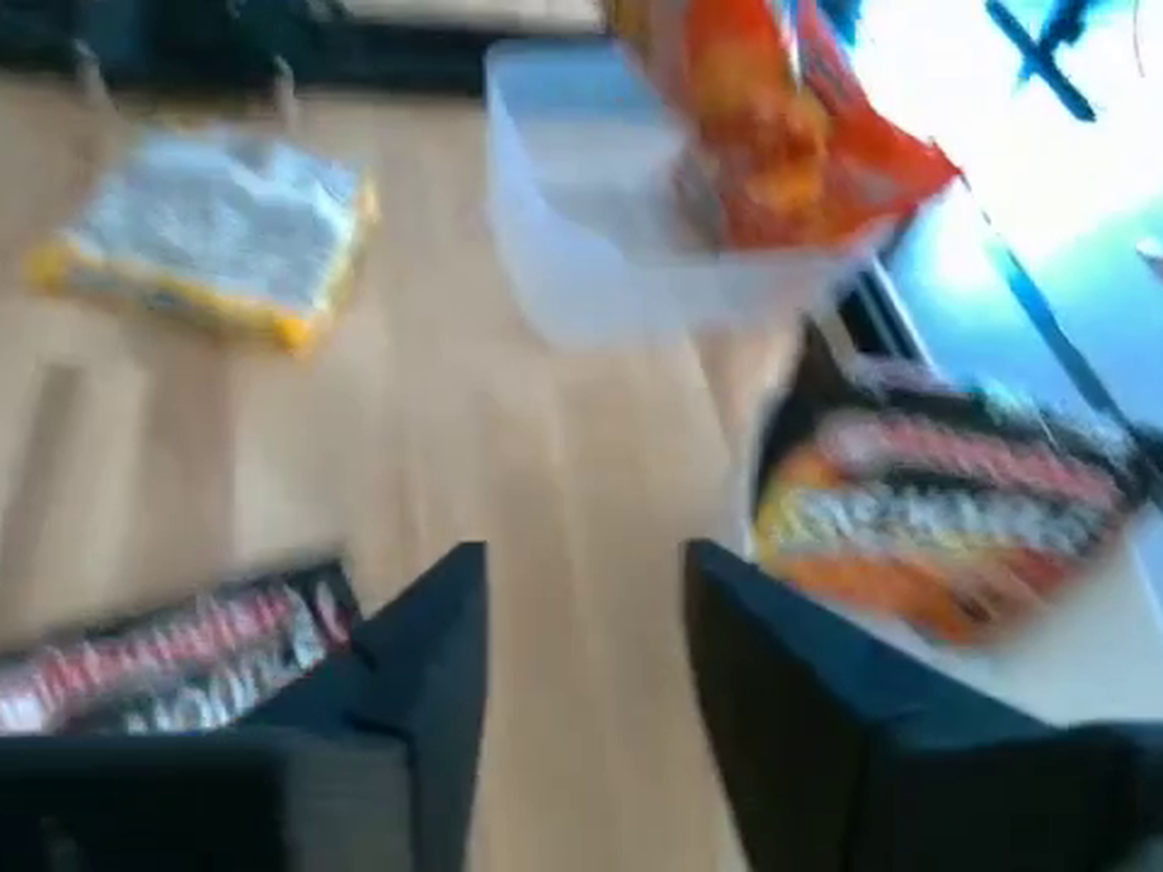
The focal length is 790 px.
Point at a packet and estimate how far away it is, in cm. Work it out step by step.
Position in the image: (946, 497)
Edge pixels: (758, 447), (1104, 552)
Span in pixels = √((1104 - 758)² + (552 - 447)²) = 362 px
True span ≈ 12.6 cm
Distance from the camera = focal length · true span / span in pixels = 790 · 12.6 / 362 = 27.5 cm
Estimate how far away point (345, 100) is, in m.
0.492
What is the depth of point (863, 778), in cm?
6.0
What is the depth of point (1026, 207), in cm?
214.4
